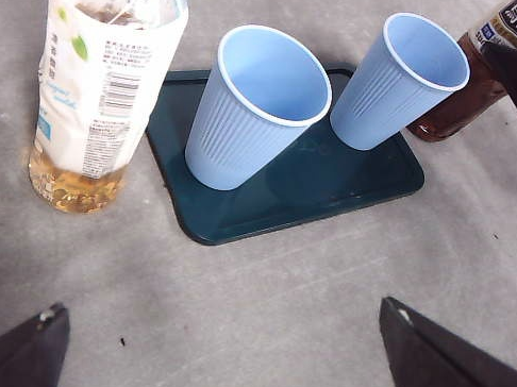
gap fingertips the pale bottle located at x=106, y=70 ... 14.2 cm.
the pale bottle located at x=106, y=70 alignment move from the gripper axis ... 5.5 cm to the left; 4.8 cm up.
